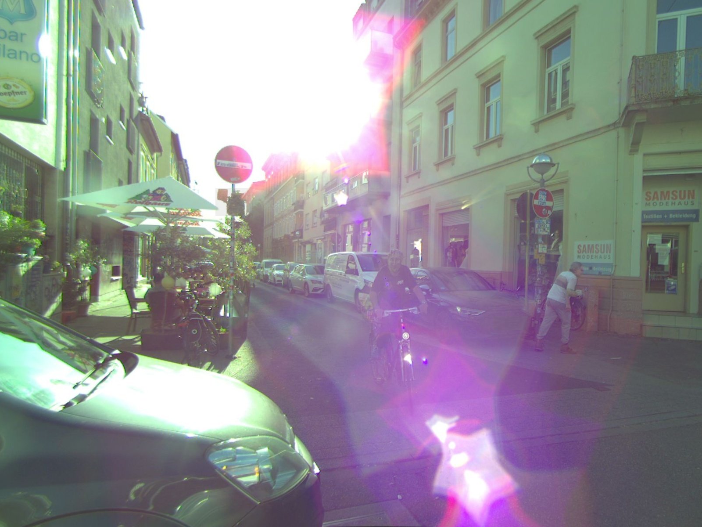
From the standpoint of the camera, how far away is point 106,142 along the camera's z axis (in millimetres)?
16044

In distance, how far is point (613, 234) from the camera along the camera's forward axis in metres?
9.51

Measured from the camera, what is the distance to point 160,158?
4016cm

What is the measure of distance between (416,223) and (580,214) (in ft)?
31.2

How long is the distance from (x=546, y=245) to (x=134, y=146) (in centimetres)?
1971

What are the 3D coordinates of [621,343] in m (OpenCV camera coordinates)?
(5.24, 1.49, 7.99)

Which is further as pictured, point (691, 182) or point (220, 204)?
point (691, 182)

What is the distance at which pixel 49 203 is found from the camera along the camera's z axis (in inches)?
406

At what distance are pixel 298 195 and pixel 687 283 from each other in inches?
1405

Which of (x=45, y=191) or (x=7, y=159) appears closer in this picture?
(x=7, y=159)

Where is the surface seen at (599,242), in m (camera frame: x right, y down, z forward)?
(5.92, -0.48, 9.87)

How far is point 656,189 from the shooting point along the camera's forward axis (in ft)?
32.1

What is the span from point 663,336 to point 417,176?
12140 millimetres

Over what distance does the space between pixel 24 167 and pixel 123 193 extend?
9.84ft

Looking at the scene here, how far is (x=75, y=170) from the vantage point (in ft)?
40.3

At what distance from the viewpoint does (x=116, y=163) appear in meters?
17.9

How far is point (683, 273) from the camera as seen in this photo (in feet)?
31.2

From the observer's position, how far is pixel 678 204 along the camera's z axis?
9555mm

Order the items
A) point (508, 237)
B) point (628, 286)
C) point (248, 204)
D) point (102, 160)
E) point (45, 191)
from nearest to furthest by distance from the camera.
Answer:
point (628, 286)
point (45, 191)
point (508, 237)
point (102, 160)
point (248, 204)

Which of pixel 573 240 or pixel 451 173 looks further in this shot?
pixel 451 173

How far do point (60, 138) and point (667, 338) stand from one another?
14.3 metres

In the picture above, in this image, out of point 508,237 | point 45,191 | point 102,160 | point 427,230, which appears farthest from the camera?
point 427,230

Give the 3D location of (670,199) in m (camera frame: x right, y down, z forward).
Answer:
(7.50, -1.44, 9.62)
